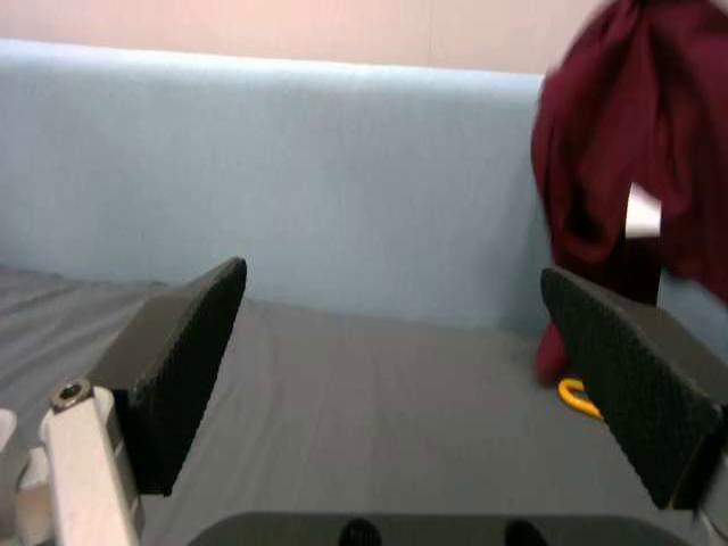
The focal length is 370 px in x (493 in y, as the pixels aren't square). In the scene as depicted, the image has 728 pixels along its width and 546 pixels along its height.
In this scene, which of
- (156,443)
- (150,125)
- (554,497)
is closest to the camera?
(156,443)

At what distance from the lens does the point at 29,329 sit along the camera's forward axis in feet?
1.629

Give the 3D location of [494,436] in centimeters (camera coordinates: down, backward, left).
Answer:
(13.3, -40.1, -14.6)

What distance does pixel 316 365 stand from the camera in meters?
0.476

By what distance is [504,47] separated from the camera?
0.763 metres

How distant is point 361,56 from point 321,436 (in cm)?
62.4

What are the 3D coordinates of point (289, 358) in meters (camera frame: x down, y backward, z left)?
(0.083, -0.481, 0.093)

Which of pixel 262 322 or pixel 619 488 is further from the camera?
pixel 262 322

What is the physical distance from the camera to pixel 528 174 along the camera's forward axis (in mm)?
471

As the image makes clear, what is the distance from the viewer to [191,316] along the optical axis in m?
0.091

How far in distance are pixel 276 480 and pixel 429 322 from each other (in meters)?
0.293

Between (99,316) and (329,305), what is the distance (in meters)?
0.331

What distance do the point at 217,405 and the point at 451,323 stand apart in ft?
1.094

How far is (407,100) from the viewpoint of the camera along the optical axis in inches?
18.06

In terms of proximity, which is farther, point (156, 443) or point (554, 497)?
point (554, 497)

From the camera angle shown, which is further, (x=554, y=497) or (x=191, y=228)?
(x=191, y=228)

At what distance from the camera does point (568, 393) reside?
17.01 inches

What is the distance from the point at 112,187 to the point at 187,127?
0.147 metres

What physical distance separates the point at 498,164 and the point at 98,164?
56.1cm

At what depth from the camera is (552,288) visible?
119mm

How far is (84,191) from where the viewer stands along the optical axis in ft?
1.794

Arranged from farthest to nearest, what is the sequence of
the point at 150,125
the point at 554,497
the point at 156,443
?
the point at 150,125
the point at 554,497
the point at 156,443

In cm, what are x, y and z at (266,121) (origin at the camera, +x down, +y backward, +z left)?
(-15.1, -48.6, 12.4)
